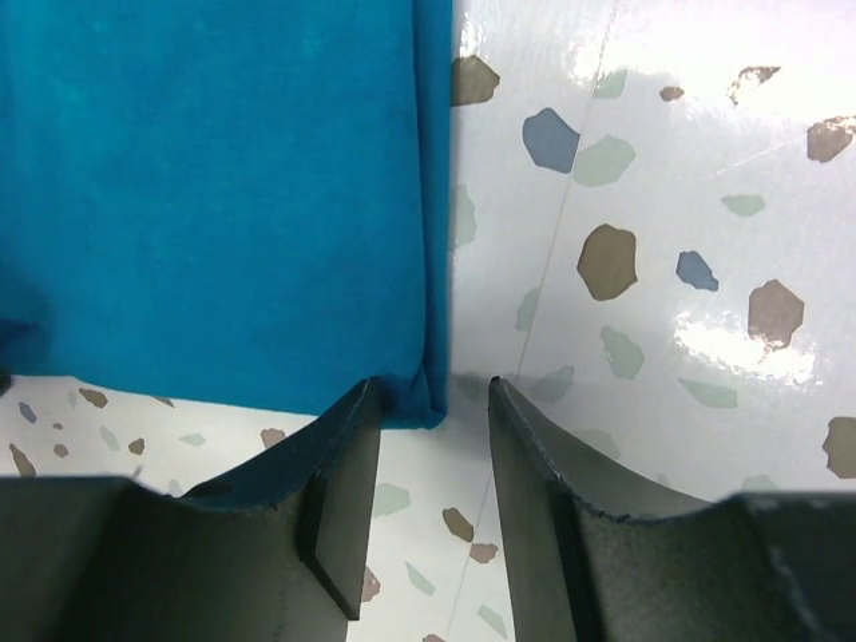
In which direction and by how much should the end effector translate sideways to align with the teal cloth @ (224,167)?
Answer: Looks like 6 centimetres left.
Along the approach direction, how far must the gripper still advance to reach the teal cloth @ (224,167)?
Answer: About 5 centimetres along the axis.
